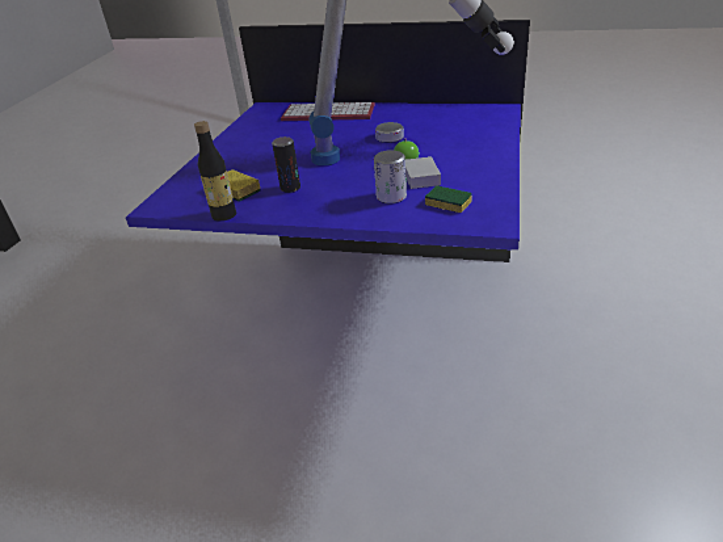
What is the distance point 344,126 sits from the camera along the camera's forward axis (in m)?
1.775

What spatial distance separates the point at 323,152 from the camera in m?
1.529

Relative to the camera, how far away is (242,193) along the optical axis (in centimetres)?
140.2

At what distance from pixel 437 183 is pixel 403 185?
4.57 inches

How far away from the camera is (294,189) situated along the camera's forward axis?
141.6cm

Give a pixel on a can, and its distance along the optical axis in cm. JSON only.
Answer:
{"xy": [390, 176], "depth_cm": 128.7}

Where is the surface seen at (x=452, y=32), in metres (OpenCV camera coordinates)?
(0.289, -0.762, 1.741)

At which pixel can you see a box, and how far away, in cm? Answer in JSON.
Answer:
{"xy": [421, 172], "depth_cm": 138.9}

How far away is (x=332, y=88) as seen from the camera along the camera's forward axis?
1439 mm

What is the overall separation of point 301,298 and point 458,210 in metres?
0.989

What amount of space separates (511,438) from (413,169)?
0.780 meters

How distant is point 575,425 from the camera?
1540 millimetres

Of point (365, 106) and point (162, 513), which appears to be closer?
point (162, 513)

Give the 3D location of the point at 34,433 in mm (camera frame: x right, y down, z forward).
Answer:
(-969, 481, 1688)

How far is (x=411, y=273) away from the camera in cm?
218.6

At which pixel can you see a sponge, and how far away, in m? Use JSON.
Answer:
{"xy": [448, 198], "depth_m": 1.281}

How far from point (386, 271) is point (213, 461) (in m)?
0.985

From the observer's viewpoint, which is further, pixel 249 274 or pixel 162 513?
pixel 249 274

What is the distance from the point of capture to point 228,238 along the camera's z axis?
2520 millimetres
